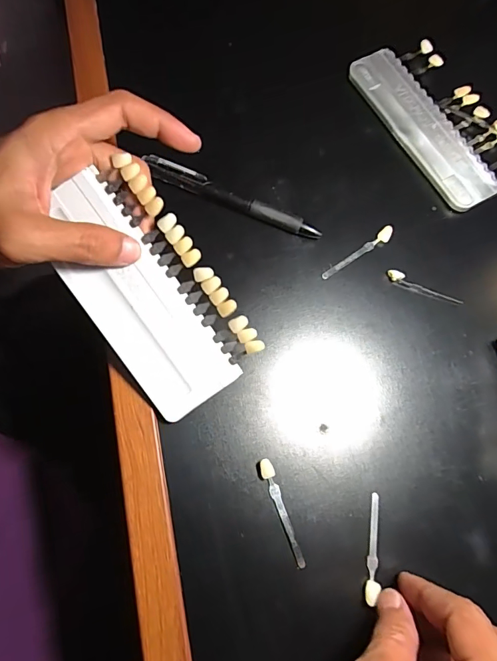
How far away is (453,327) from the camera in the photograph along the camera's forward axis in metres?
0.29

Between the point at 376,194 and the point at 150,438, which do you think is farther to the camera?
the point at 376,194

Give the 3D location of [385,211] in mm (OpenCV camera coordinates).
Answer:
(100, -88, 312)

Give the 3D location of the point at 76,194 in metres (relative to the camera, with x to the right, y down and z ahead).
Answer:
(-0.102, -0.081, 0.246)

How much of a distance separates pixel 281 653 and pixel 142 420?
5.75 inches

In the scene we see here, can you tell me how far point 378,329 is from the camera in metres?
0.29

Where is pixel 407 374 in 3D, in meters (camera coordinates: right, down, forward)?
(0.104, 0.028, 0.280)

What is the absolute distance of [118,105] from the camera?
223 mm

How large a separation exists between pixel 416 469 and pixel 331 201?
7.56 inches

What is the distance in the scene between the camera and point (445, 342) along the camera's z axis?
11.38 inches

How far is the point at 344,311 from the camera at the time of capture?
0.944 feet

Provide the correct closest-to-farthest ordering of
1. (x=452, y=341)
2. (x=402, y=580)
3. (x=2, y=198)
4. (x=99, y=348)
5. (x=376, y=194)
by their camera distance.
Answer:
1. (x=2, y=198)
2. (x=402, y=580)
3. (x=452, y=341)
4. (x=376, y=194)
5. (x=99, y=348)

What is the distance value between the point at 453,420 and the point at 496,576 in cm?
8.9

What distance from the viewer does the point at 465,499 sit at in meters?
0.26

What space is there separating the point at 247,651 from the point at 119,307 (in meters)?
0.20

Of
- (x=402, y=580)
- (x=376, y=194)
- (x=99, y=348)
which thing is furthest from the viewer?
(x=99, y=348)

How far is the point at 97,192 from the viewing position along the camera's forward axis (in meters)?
0.24

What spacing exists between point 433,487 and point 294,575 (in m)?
0.10

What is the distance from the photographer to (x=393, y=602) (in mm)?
225

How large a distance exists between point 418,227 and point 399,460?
0.540 feet

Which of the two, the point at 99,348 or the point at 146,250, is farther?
the point at 99,348

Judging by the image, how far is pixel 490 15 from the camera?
41.2cm

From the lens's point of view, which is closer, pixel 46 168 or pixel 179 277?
pixel 46 168
